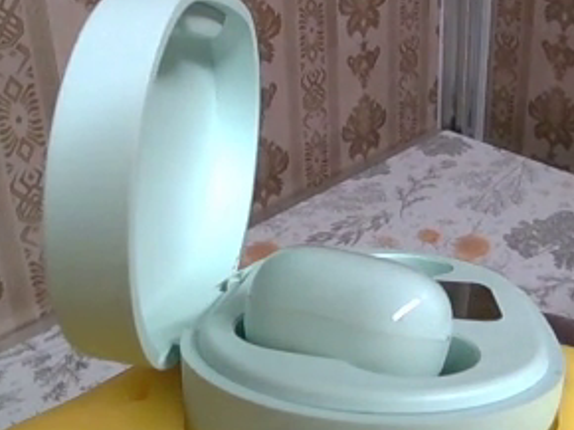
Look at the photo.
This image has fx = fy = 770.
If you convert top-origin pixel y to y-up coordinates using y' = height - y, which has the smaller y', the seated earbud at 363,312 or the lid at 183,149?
the seated earbud
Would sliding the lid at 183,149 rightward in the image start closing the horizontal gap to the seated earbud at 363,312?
yes
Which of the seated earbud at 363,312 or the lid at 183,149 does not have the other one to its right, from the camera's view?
the seated earbud
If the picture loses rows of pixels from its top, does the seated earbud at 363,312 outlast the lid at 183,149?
yes
